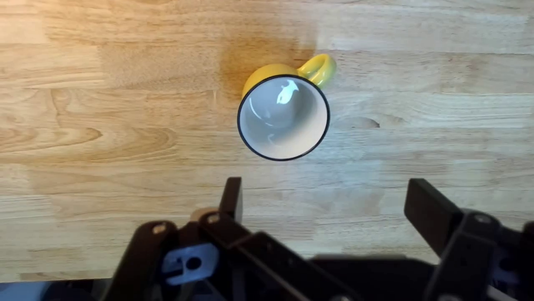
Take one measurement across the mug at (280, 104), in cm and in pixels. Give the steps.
Actual size ≈ 9.0 cm
Edge pixels: (242, 100), (329, 110)
Size in the image = sqrt((329 - 242)^2 + (110 - 100)^2) = 88 px
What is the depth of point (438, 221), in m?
0.131
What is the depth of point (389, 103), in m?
0.410
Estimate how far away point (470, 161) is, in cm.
46.4
